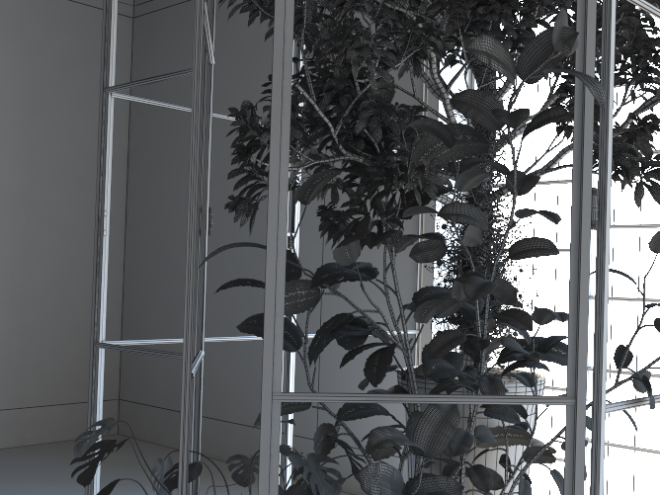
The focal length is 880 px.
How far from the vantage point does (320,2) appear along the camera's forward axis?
2.92 m

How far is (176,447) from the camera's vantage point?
24.0ft

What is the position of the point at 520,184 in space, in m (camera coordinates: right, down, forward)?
(0.50, -0.17, 2.27)

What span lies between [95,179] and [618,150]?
576 centimetres

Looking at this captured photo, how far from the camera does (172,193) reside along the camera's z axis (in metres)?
7.52

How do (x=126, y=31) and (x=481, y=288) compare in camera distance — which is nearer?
(x=481, y=288)

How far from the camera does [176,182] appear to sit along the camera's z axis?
24.6ft

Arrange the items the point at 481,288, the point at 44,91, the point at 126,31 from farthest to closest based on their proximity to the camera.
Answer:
1. the point at 126,31
2. the point at 44,91
3. the point at 481,288

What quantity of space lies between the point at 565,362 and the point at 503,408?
0.58 metres

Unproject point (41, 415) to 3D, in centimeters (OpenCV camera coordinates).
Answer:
(-241, 141, 742)

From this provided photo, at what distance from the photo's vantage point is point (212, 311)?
7065mm

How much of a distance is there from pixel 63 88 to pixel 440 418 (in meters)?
6.19

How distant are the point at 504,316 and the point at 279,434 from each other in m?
0.67

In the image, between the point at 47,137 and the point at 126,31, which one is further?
the point at 126,31

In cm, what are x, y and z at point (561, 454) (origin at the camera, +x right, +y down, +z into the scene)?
(140, 126, 523)

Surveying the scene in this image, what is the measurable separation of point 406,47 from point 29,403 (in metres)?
5.66

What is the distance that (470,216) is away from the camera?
224 cm

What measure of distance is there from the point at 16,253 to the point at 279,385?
569 cm

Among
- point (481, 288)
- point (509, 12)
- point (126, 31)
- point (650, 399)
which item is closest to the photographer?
point (481, 288)

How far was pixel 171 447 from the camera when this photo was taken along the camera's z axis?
290 inches

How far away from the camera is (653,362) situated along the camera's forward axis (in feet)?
8.15

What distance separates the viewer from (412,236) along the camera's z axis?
3.05 m
